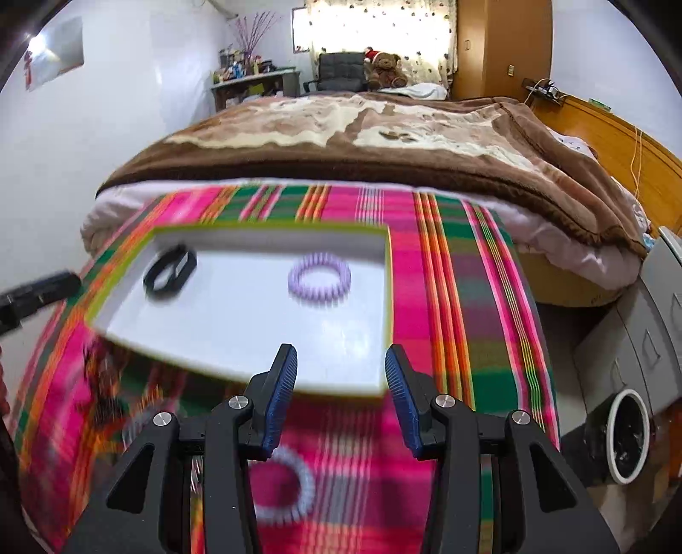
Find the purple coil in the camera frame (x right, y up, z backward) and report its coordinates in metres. [-0.001, -0.004, -0.215]
